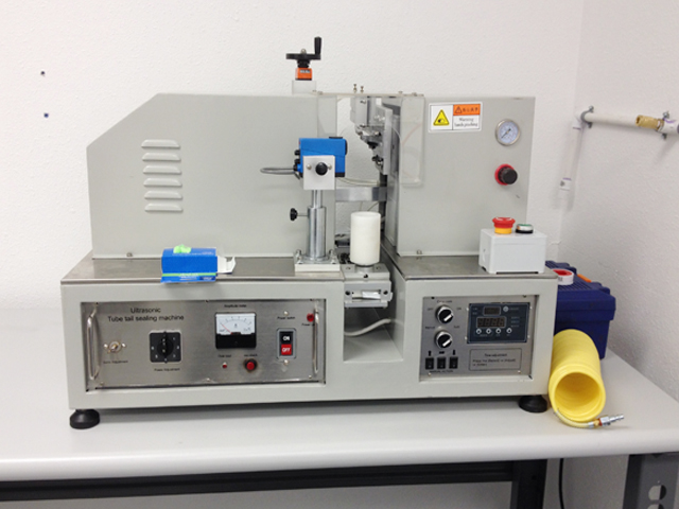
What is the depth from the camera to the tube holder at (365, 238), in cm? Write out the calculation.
Edge pixels: (365, 211), (364, 266)
Physical size across the view ≈ 9.3 cm
Apparent size = sqrt((365 - 364)^2 + (266 - 211)^2) = 55 px
Focal length ≈ 690 px
Depth = focal length * physical size / apparent size = 690 * 9.3 / 55 = 116.7 cm
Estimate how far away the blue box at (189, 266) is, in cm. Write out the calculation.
Edge pixels: (161, 264), (217, 262)
Physical size across the view ≈ 9.1 cm
Apparent size = sqrt((217 - 161)^2 + (264 - 262)^2) = 56 px
Depth = focal length * physical size / apparent size = 690 * 9.1 / 56 = 112.1 cm
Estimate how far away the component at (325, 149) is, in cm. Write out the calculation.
Edge pixels: (298, 153), (346, 153)
Physical size across the view ≈ 7.9 cm
Apparent size = 346 - 298 = 48 px
Depth = focal length * physical size / apparent size = 690 * 7.9 / 48 = 113.6 cm
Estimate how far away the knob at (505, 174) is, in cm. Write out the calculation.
Edge pixels: (494, 175), (518, 175)
Physical size across the view ≈ 4.1 cm
Apparent size = 518 - 494 = 24 px
Depth = focal length * physical size / apparent size = 690 * 4.1 / 24 = 117.9 cm
